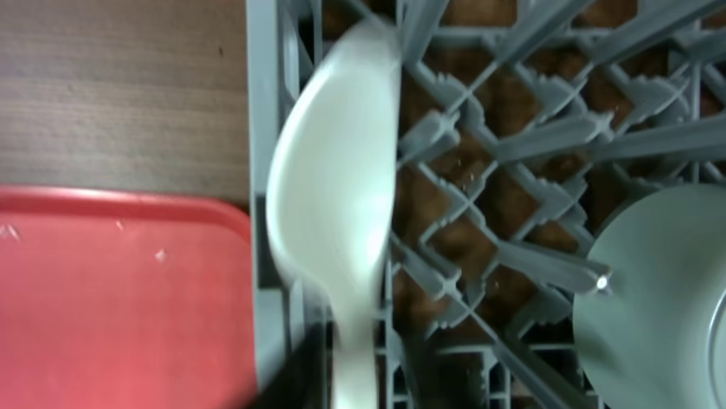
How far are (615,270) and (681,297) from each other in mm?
26

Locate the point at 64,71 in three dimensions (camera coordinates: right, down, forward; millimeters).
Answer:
(-165, -73, 209)

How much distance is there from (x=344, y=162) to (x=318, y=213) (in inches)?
0.67

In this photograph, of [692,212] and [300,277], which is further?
[692,212]

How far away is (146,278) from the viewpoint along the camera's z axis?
20.8 centimetres

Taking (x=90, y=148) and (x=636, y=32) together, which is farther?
(x=90, y=148)

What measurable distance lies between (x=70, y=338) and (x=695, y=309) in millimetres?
286

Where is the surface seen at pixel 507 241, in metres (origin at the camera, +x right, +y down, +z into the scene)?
(0.077, 0.020, 0.205)

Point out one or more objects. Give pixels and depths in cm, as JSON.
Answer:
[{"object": "white spoon", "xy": [338, 167], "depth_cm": 11.4}, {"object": "rounded mint-green bowl", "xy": [662, 298], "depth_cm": 13.8}]

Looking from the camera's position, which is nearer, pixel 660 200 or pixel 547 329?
pixel 660 200

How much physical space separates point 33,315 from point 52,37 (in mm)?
152

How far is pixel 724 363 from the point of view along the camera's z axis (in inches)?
5.03

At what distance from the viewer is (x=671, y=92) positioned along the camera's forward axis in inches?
7.34

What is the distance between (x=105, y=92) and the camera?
0.687ft

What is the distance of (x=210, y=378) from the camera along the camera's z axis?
0.211 meters

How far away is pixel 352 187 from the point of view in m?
0.114

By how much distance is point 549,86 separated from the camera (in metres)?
0.188

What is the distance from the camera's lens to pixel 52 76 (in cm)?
20.8
